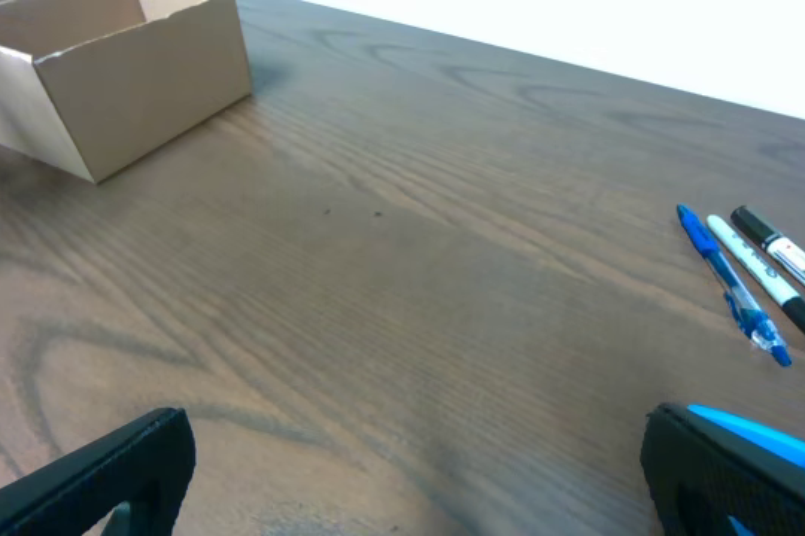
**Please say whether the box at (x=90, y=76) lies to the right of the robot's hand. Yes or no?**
No.

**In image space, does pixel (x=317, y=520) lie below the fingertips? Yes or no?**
Yes.

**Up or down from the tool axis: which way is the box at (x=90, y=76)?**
Up.

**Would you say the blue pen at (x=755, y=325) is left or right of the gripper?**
Right.

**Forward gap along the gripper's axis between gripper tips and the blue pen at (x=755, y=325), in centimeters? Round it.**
18 cm.

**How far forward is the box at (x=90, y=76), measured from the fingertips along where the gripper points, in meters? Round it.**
0.30 m.

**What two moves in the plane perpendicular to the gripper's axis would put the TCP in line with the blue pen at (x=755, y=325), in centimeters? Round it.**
Right by 20 cm / down by 8 cm.

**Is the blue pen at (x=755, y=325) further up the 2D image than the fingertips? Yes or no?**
Yes.

